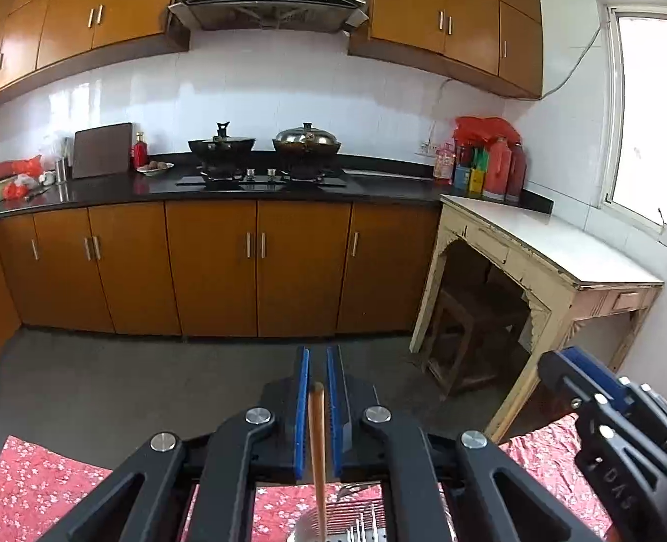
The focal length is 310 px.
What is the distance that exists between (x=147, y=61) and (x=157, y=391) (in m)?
1.728

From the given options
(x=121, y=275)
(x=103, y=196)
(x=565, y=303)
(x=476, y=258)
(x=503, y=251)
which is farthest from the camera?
(x=476, y=258)

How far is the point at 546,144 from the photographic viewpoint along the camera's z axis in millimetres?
1397

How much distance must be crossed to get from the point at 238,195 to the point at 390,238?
66.4 cm

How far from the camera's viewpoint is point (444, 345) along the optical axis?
4.704 feet

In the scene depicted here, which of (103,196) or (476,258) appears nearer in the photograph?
(103,196)

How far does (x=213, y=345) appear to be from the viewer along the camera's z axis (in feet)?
4.592

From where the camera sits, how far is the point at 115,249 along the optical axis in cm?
109.2

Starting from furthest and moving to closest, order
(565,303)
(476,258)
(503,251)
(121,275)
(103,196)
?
(476,258) → (121,275) → (103,196) → (503,251) → (565,303)

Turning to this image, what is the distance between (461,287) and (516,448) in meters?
0.955

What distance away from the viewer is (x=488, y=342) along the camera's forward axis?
1.445m

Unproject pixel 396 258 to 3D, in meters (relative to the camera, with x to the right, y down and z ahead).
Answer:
(0.286, -0.057, 1.383)

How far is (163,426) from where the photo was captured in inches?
36.23

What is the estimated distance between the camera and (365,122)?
1.622 metres

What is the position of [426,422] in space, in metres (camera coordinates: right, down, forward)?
(0.381, 0.606, 1.098)

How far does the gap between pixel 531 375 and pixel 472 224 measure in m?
0.571

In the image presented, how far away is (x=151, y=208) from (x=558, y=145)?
208.0 centimetres

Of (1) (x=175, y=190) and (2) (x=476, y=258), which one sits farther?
(2) (x=476, y=258)

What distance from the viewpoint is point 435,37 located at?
1.120 m

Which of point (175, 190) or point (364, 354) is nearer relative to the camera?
point (175, 190)

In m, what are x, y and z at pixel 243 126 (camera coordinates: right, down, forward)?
(-0.480, -0.791, 1.498)

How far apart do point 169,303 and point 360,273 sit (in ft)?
2.922

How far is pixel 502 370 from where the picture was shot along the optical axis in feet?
4.595
